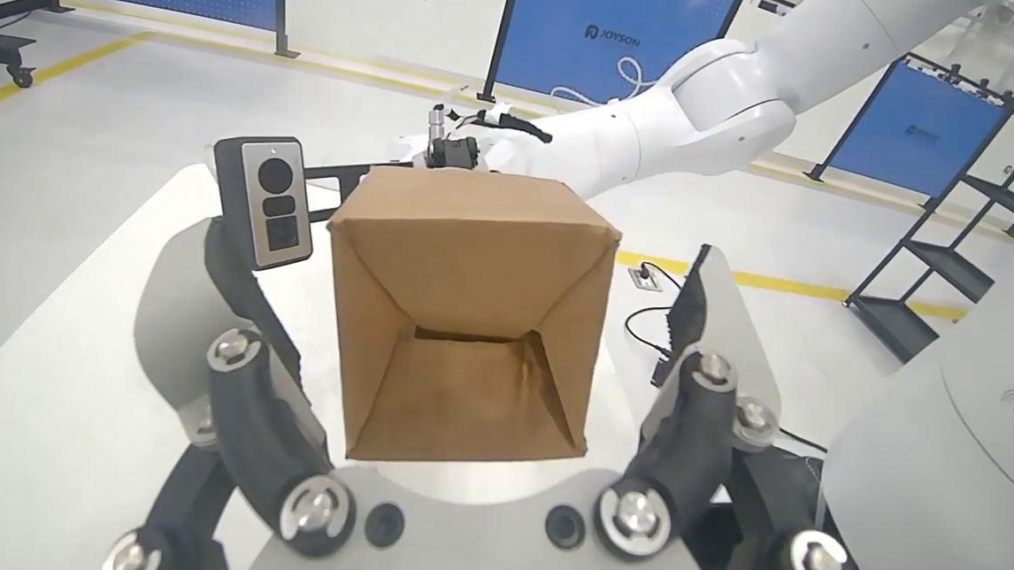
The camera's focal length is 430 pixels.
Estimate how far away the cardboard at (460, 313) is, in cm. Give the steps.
Real span ≈ 7.3 cm
Edge pixels: (337, 312), (603, 315)
Span in the image = √((603 − 337)² + (315 − 312)²) = 266 px
Depth = focal length × real span ÷ span in the image = 430 × 7.3 ÷ 266 = 11.8 cm
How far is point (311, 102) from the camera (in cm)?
231.8
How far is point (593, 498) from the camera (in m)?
0.063
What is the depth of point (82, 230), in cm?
120.1
